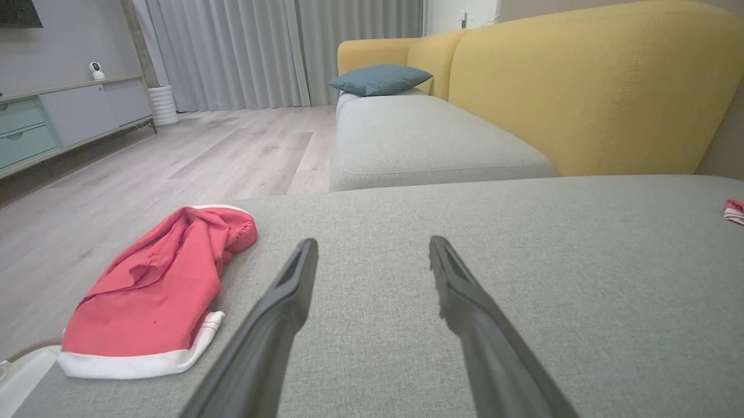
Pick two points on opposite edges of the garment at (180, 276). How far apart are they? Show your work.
Physical span ~ 21.2 cm
Edges: (101, 378), (235, 208)
Span in the image = sqrt((235 - 101)**2 + (378 - 208)**2) = 216 px
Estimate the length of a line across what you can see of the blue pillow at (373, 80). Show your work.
Physical span ~ 65.2 cm
Edges: (329, 83), (432, 76)
Span in the image = sqrt((432 - 329)**2 + (83 - 76)**2) = 103 px
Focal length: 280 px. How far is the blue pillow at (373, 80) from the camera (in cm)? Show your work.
Depth = focal length * physical span / span in the image = 280 * 65.2 / 103 = 177.2 cm
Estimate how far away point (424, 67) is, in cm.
195.3
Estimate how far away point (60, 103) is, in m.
1.650
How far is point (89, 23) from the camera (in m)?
2.205
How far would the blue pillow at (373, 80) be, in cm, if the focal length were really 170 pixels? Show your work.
Depth = focal length * physical span / span in the image = 170 * 65.2 / 103 = 107.6 cm
